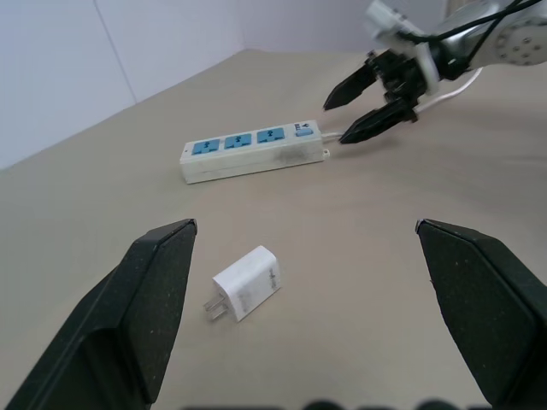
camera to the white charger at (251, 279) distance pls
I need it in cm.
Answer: 23.4 cm from the camera.
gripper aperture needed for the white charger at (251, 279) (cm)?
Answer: About 3.5 cm.
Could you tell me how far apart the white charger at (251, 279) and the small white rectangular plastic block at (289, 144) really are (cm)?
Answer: Around 19.6 cm, point to point.
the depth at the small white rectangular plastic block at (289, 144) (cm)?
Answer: Depth: 38.4 cm.
